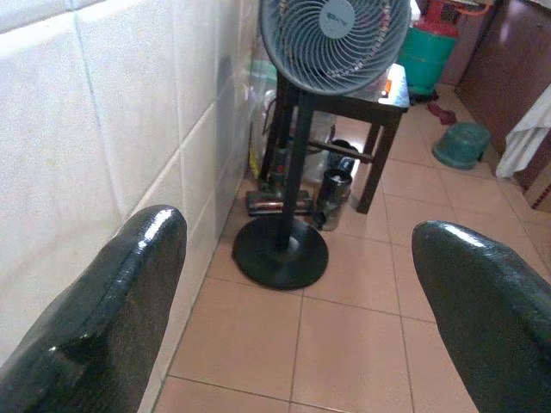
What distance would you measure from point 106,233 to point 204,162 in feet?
1.137

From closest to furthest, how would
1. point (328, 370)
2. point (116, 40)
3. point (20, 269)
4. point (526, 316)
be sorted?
point (526, 316) < point (20, 269) < point (116, 40) < point (328, 370)

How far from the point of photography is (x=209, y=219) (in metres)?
0.853

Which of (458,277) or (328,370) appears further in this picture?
(328,370)

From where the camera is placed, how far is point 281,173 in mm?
1138

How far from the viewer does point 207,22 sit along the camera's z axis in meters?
0.554

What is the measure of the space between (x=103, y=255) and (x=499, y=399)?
83 mm

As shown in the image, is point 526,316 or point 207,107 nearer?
point 526,316

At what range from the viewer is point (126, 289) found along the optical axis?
64 millimetres

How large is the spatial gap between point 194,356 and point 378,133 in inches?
41.96

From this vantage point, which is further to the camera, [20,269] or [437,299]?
[20,269]

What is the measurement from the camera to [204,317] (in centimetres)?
86.5

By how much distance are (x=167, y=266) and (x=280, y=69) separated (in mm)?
579

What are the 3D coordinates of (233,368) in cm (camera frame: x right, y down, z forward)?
(-10.6, 37.3, 79.9)

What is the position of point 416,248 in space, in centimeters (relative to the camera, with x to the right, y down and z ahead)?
(4.0, 1.3, 10.4)

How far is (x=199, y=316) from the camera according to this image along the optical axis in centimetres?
86.5

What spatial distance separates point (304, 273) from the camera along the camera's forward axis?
97.0cm

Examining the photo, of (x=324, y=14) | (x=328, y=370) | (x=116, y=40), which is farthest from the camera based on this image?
(x=328, y=370)

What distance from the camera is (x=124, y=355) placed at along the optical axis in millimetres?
63

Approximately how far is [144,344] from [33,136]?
0.779 ft

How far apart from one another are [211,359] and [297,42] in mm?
691

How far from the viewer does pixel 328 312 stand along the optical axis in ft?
3.021

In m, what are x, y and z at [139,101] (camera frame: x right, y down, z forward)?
(-0.153, -0.114, 0.380)
